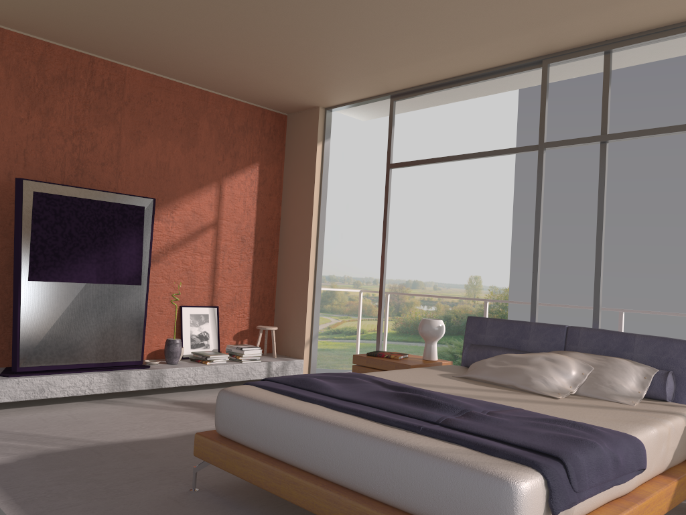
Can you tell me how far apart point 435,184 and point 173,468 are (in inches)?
853

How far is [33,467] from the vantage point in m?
3.44

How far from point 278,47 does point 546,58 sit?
2268 millimetres

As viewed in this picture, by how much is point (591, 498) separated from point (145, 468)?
2481 millimetres

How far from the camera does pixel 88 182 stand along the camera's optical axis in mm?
5552

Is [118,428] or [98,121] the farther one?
[98,121]

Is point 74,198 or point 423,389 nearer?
point 423,389

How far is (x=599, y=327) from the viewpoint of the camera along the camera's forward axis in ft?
14.9

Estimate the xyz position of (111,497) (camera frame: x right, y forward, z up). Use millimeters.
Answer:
(-1191, 3056, -1232)

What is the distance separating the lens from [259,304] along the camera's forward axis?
696 cm

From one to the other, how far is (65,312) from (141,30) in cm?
244

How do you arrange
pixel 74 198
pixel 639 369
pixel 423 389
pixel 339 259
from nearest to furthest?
pixel 423 389
pixel 639 369
pixel 74 198
pixel 339 259

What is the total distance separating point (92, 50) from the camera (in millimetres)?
5474

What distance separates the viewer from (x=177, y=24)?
4.78 metres

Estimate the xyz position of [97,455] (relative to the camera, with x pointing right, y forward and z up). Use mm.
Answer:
(-1534, 3712, -1237)

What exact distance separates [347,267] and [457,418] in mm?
21167

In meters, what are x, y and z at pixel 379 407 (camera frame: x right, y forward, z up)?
(0.17, 2.83, -0.71)

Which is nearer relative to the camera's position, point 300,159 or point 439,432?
point 439,432

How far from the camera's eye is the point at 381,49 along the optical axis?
5050mm

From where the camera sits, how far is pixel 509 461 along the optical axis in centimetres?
216

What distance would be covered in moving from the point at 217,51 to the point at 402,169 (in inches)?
757

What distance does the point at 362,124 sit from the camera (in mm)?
24048

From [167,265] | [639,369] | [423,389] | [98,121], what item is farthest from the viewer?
[167,265]
